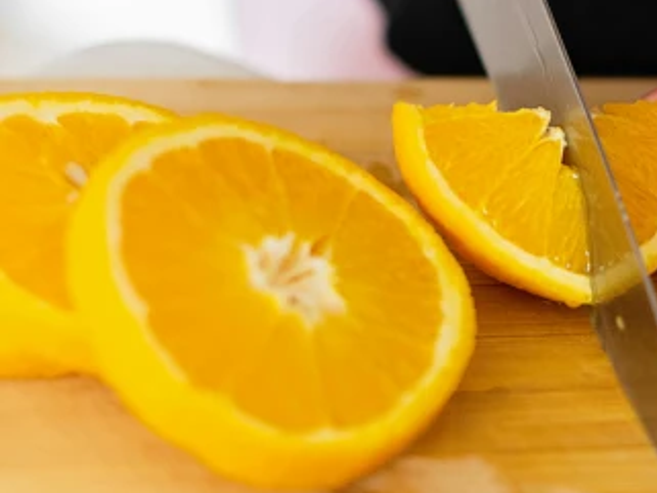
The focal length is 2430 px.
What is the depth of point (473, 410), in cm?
48.2
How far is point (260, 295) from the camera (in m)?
0.458
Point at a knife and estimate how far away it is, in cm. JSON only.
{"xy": [557, 86], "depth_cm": 52.0}
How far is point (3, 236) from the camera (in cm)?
46.3
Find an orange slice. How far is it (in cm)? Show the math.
Location: (267, 301)
Edge pixels: (86, 191), (439, 408)
Apparent span = sqrt((439 - 86)^2 + (408 - 191)^2) = 414 px
Actual span ≈ 7.8 cm
Distance from the camera = focal length * actual span / apparent span = 2430 * 7.8 / 414 = 45.8 cm
